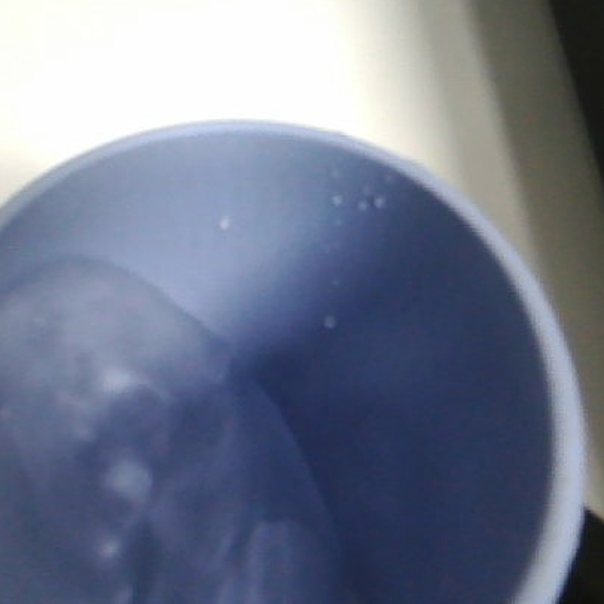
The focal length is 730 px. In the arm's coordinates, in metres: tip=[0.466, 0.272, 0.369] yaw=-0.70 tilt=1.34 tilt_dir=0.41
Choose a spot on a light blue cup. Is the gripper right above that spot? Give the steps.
Light blue cup: pixel (338, 455)
Going straight down, the gripper lands at: (224, 486)
Gap right in the image ≈ 0.004 m
Gap up in the image ≈ 0.002 m
Image right, in the arm's axes = (cos(yaw), sin(yaw)) = (cos(-0.70), sin(-0.70)) = (0.765, -0.644)
Image up, in the arm's axes = (-sin(yaw), cos(yaw)) = (0.644, 0.765)
Move = gap right · image right + gap up · image up = 0.004 · (0.765, -0.644) + 0.002 · (0.644, 0.765) = (0.004, -0.001) m
New position = tip + move = (0.466, 0.272) + (0.004, -0.001) = (0.470, 0.271) m
Distance to move = √(0.004² + (-0.001)²) = 0.004 m
Lined up (within 0.02 m)? 0.004 < 0.02, so yes
